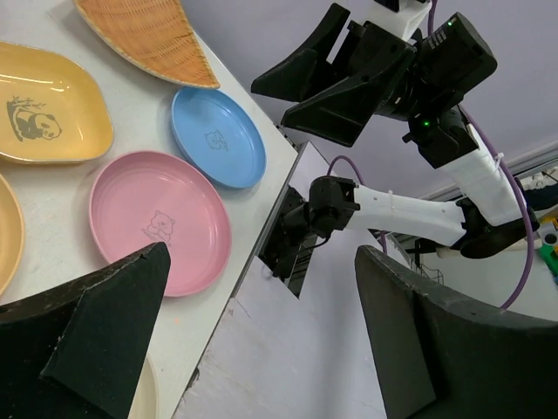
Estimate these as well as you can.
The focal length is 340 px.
the tan plate at (55, 121) distance along gripper axis = 26cm
claw tip to the pink plate at (150, 196) distance = 35cm
L/R offset to the tan plate at (55, 121) = 26cm left
